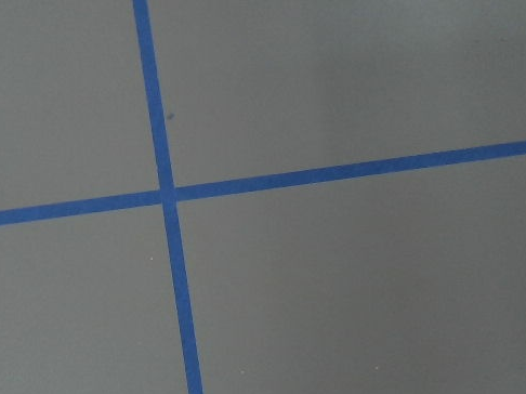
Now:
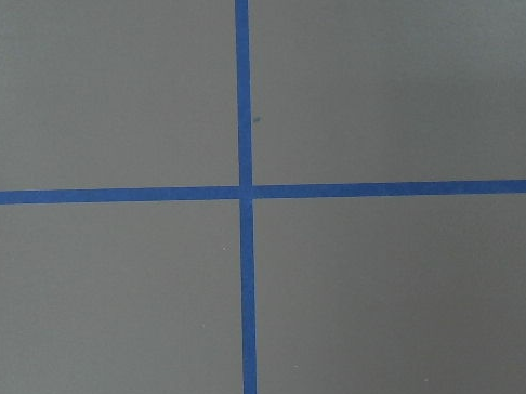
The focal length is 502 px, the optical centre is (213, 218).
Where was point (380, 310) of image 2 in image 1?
[322, 302]
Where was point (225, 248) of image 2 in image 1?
[153, 258]
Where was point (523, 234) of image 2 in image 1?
[457, 206]
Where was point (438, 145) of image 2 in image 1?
[363, 124]
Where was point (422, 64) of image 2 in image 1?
[337, 40]
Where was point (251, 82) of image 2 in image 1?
[160, 77]
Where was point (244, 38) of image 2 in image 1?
[146, 29]
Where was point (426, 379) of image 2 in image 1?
[376, 366]
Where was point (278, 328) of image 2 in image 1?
[219, 335]
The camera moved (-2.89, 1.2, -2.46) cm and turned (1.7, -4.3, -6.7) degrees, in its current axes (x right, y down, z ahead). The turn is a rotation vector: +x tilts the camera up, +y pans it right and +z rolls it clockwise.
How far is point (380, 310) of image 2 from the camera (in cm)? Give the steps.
Match in image 1: (322, 302)
Lens distortion: small
Without the rotation = (322, 302) rotated by (-1.7, 4.3, 6.7) degrees = (351, 334)
Disparity in x = 351 − 380 = -29 px
Pixels from centre = 351 − 213 = 138 px
Depth = (focal length × move right − pixels from centre × move ahead) / disparity = (502 × (-2.89) − 138 × (-2.46)) / (-29) = (-1450.78 − (-339.48)) / (-29) = -1111.3 / (-29) = 38.3 cm
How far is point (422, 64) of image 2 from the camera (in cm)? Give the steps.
Match in image 1: (337, 40)
Lens distortion: small
Without the rotation = (337, 40) rotated by (-1.7, 4.3, 6.7) degrees = (396, 71)
Disparity in x = 396 − 422 = -26 px
Pixels from centre = 396 − 213 = 183 px
Depth = (focal length × move right − pixels from centre × move ahead) / disparity = (502 × (-2.89) − 183 × (-2.46)) / (-26) = (-1450.78 − (-450.18)) / (-26) = -1000.6 / (-26) = 38.5 cm
